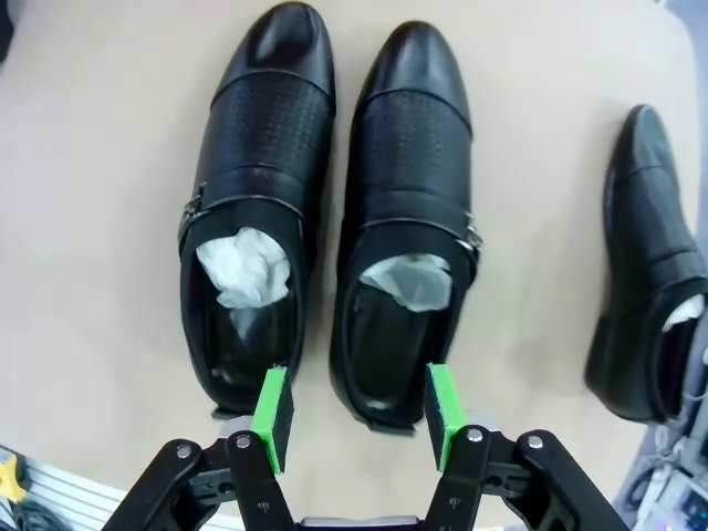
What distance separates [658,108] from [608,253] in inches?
6.59

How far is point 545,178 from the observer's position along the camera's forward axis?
0.969 feet

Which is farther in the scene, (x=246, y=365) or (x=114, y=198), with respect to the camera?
(x=114, y=198)

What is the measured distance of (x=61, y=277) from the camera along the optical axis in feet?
0.900

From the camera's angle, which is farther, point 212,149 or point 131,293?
point 131,293

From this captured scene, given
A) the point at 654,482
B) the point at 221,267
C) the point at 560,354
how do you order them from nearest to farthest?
the point at 221,267 < the point at 560,354 < the point at 654,482

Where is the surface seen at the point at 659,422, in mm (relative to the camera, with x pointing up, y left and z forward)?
(-116, -240, 234)

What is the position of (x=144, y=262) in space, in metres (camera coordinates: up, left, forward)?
(0.008, 0.160, 0.280)

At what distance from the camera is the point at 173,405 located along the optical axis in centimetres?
29.7

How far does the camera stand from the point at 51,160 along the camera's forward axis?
26.0cm

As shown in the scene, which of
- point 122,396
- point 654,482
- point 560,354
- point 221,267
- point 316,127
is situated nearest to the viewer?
point 221,267

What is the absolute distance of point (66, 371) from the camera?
0.286 metres

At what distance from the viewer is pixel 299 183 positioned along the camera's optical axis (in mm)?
211

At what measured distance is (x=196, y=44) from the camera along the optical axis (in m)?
0.259

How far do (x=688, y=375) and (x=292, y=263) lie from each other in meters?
0.321

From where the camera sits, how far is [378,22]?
10.57 inches

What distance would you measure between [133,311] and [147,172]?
10.9 centimetres

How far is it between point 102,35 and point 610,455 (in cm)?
63.8

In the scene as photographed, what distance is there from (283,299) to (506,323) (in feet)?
0.616

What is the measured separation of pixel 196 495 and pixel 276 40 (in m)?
0.253

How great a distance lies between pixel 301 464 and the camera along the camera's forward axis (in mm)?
313

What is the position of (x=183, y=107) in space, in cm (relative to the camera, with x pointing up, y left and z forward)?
(12.4, 12.8, 26.6)
